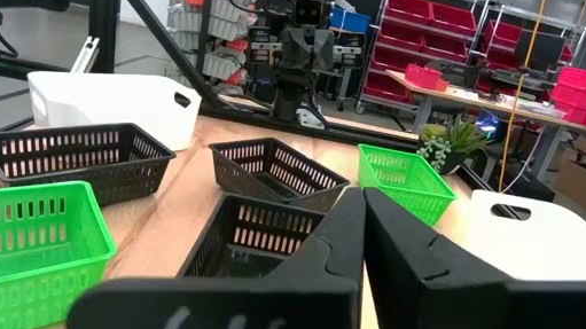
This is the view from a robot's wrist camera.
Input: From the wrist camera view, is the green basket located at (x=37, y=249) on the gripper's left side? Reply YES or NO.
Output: YES
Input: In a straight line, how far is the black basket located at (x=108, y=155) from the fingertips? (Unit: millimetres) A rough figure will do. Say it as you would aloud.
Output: four hundred thirty-seven millimetres
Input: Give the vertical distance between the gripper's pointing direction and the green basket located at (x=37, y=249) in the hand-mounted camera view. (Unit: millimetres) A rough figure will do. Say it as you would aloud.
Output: down by one hundred thirty-five millimetres
